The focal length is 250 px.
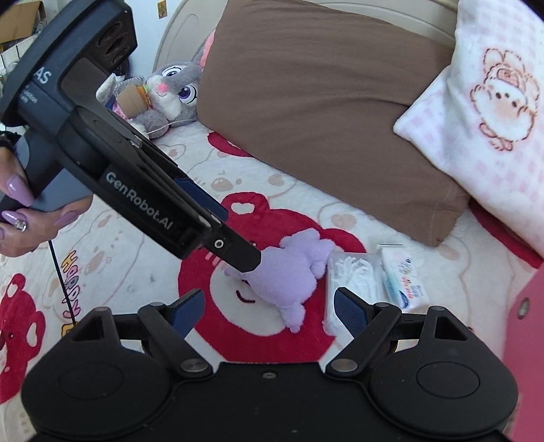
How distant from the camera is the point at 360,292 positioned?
23.9 cm

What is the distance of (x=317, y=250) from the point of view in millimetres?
276

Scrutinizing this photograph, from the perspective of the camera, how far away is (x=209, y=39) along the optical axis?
526 millimetres

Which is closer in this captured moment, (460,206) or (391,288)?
(391,288)

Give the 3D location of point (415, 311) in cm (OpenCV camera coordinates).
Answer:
(15.2, 7.9, 22.3)

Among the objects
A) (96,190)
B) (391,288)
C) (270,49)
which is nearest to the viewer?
(96,190)

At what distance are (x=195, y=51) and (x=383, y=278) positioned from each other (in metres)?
0.829

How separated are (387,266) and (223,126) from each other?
1.469ft

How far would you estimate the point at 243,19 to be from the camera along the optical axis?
393mm

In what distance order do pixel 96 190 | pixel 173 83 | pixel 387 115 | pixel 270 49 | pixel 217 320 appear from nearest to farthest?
pixel 96 190, pixel 217 320, pixel 387 115, pixel 270 49, pixel 173 83

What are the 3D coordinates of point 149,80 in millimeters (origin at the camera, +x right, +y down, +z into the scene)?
(-322, -418, 537)

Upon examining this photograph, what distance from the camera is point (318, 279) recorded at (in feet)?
0.918

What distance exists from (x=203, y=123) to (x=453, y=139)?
1.848ft

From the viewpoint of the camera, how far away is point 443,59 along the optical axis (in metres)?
0.237

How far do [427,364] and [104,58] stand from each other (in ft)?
0.665

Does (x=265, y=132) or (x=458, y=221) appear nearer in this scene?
(x=458, y=221)

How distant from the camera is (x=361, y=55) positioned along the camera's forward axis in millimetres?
300

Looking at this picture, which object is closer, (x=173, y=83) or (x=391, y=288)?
(x=391, y=288)

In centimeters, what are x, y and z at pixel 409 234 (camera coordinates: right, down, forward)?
(18.2, -0.2, 29.2)

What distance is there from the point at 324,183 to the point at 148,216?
0.305 meters

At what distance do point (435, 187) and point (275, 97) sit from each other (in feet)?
0.977

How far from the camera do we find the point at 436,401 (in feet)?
0.123

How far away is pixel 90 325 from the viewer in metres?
0.067
